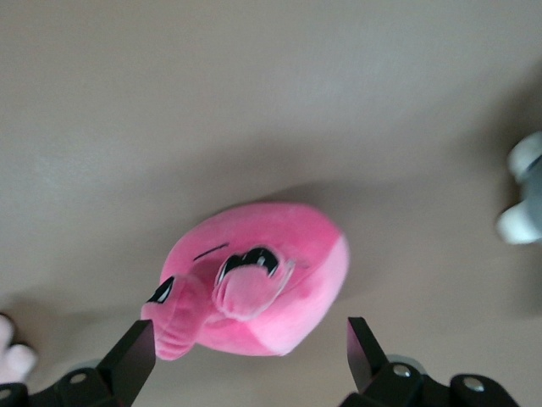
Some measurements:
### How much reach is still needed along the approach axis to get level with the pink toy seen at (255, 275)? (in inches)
2.3 inches

